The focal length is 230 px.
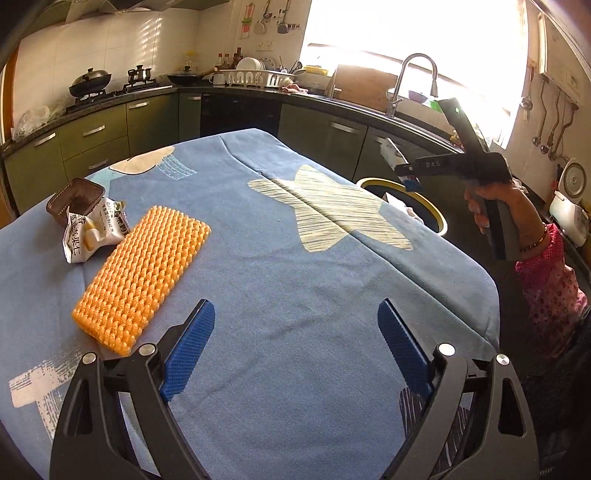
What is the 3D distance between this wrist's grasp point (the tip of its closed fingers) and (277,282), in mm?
57

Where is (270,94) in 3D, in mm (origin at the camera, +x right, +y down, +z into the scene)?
(-104, -676, 873)

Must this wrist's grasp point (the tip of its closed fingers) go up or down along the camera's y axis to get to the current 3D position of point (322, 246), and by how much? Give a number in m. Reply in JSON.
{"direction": "up", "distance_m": 0.031}

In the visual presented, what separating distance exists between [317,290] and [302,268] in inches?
1.02

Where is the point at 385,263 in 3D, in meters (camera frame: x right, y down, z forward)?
(0.097, 0.021, 0.227)

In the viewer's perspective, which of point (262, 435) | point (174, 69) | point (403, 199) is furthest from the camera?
point (174, 69)

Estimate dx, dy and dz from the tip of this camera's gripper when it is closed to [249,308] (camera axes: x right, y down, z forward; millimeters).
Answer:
(-32, 14, 32)

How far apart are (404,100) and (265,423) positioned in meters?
1.456

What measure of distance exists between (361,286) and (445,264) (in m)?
0.144

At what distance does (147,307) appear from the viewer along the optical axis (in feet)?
0.417

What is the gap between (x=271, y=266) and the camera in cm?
19.9

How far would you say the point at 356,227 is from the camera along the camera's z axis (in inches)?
10.47

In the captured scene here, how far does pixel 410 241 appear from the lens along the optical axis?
0.269 m

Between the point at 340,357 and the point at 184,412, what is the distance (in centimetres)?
11.0

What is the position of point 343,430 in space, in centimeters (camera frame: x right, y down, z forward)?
(3.1, 11.6, 10.2)

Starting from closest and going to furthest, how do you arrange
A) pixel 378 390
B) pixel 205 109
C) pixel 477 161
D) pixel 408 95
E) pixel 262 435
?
pixel 262 435, pixel 378 390, pixel 477 161, pixel 408 95, pixel 205 109

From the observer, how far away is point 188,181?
28.7 centimetres

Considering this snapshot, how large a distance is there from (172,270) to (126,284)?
0.130 feet

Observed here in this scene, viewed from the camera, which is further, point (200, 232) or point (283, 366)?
point (200, 232)

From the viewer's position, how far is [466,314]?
186 millimetres

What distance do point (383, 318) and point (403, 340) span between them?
2.1cm

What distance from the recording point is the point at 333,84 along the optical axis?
3.564 ft

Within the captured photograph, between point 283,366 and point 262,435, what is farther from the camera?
point 283,366

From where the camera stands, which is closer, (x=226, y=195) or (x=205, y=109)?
(x=226, y=195)

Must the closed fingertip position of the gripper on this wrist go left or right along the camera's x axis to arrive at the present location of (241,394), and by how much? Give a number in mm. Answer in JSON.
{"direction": "left", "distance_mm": 32}

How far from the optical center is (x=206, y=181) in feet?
0.968

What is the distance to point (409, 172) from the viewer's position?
299 mm
